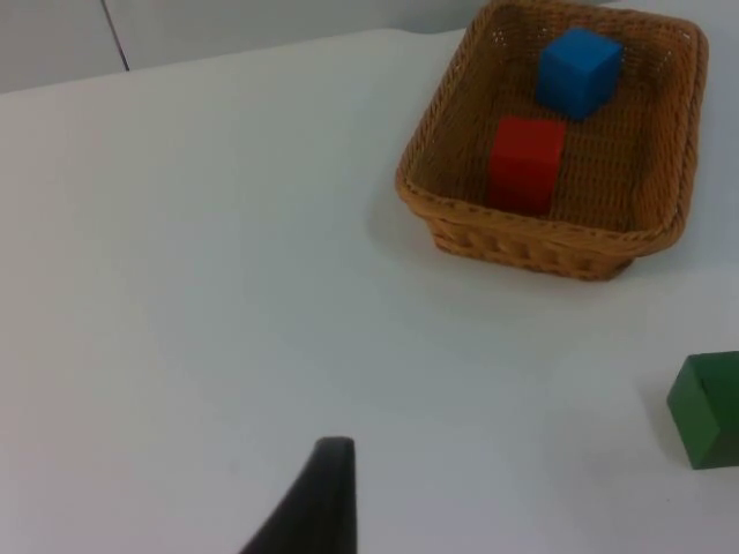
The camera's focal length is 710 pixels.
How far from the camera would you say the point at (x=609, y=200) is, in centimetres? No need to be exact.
55 cm.

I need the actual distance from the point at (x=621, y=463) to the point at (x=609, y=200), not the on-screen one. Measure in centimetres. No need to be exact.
22 cm.

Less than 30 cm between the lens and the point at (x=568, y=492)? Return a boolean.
False

